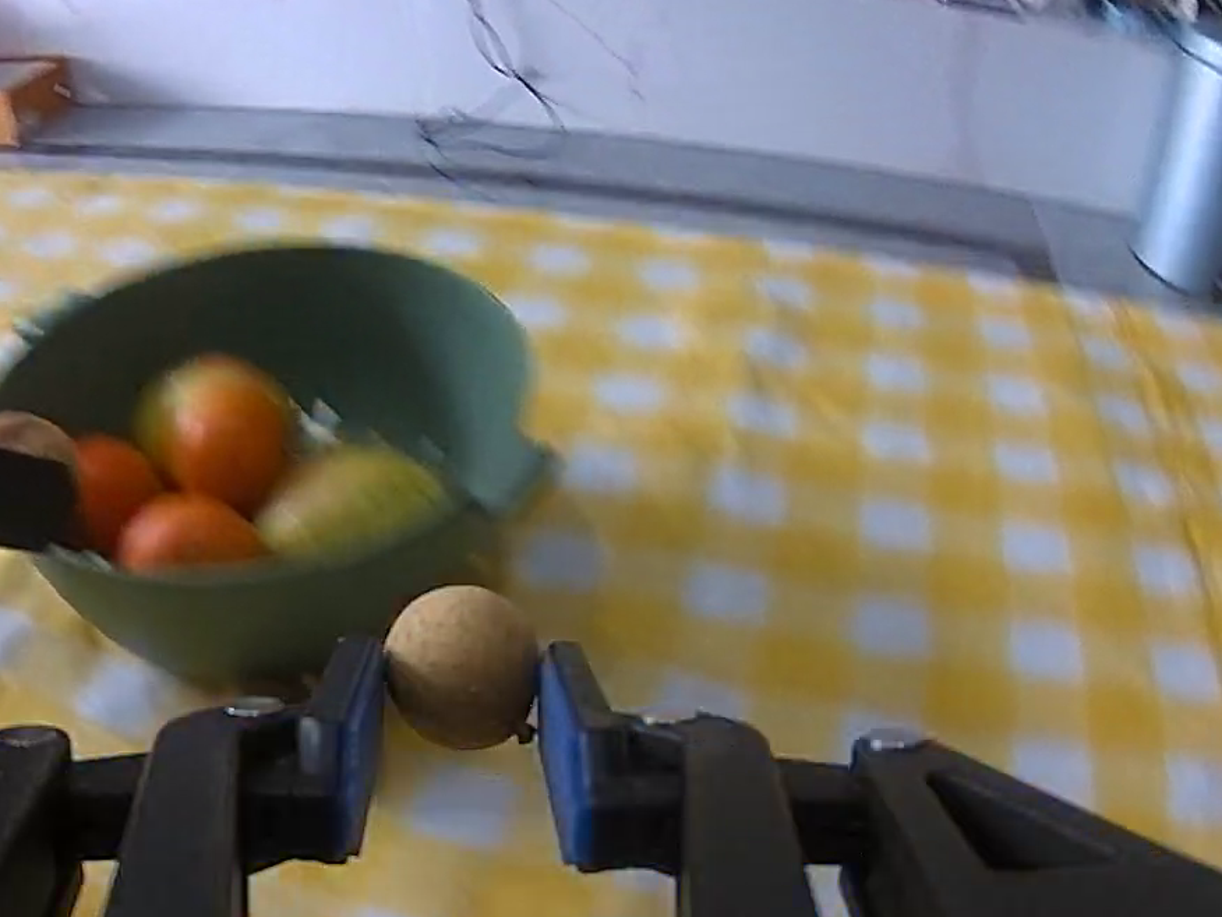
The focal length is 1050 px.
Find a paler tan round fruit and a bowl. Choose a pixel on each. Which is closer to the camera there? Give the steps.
Paler tan round fruit: at (461, 646), depth ~ 13.8 cm
Bowl: at (398, 344), depth ~ 42.8 cm
Comparison: 13.8 < 42.8
Closer: paler tan round fruit
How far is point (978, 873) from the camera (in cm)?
6.5
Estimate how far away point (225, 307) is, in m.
0.43
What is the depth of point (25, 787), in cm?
7.9
